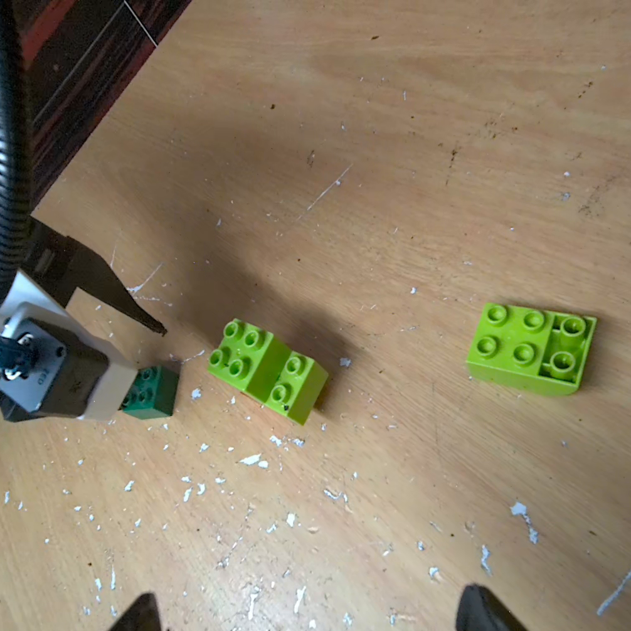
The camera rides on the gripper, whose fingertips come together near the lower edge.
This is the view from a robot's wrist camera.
With 84 mm more along my pointing direction, would I still be short of the lime green studded brick located at <304, 377>?
1) No
2) Yes
2) Yes
